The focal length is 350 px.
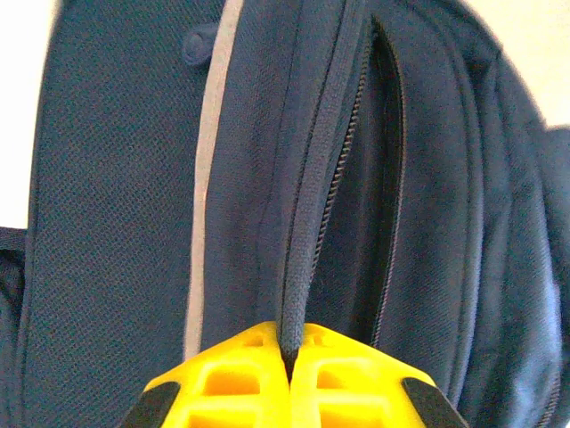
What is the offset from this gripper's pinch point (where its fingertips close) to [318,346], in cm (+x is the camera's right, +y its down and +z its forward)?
(0.6, -0.5, -1.6)

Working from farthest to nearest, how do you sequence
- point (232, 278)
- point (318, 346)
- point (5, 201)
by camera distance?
1. point (5, 201)
2. point (232, 278)
3. point (318, 346)

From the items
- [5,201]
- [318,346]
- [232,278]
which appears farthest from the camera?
[5,201]

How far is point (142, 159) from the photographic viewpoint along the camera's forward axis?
0.141 metres

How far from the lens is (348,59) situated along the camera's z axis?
0.263 feet

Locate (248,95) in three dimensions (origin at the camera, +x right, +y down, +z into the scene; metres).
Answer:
(-0.013, -0.040, 0.118)

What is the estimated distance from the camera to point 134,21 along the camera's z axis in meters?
0.146

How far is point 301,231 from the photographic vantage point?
0.258ft

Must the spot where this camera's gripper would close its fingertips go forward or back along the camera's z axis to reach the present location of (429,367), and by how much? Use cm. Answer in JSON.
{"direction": "forward", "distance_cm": 3.0}

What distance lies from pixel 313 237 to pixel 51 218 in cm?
12.0

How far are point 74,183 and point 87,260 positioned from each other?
32 mm

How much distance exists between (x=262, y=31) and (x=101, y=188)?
87 mm

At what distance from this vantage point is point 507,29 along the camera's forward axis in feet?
0.634

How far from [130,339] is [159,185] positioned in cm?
6.3

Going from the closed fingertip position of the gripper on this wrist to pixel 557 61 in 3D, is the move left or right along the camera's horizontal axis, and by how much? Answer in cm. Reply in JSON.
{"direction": "right", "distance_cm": 14.7}

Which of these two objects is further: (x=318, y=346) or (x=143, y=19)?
(x=143, y=19)

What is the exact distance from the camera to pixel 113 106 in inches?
5.64

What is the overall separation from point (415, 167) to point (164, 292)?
0.363 feet

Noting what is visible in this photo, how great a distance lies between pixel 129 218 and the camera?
0.461ft

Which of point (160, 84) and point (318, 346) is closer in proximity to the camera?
point (318, 346)

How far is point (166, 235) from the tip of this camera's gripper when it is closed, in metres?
0.073

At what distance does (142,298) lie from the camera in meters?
0.141

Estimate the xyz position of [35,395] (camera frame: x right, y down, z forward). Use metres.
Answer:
(-0.100, 0.073, 0.139)

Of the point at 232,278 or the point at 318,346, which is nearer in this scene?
the point at 318,346

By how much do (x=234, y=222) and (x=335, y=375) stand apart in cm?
6.3

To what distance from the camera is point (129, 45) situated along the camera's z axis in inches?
5.73

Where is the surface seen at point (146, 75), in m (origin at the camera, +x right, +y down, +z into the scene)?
(-0.057, -0.057, 0.144)
